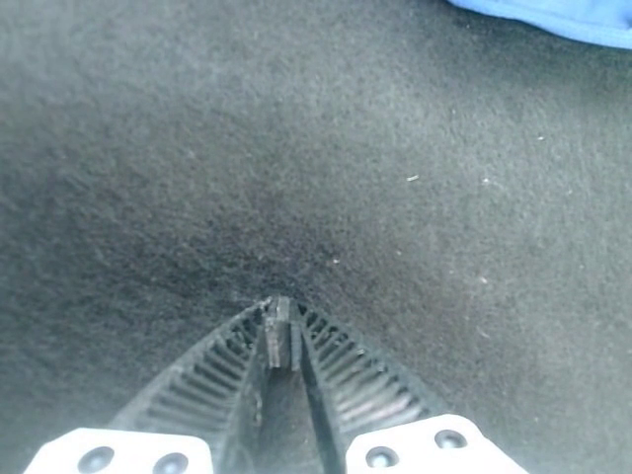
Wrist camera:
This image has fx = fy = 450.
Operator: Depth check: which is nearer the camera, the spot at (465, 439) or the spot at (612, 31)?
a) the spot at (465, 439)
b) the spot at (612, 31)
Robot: a
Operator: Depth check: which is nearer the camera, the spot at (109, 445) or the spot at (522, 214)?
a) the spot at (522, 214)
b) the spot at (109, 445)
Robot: b
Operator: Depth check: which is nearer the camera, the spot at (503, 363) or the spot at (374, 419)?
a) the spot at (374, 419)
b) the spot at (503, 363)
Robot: a
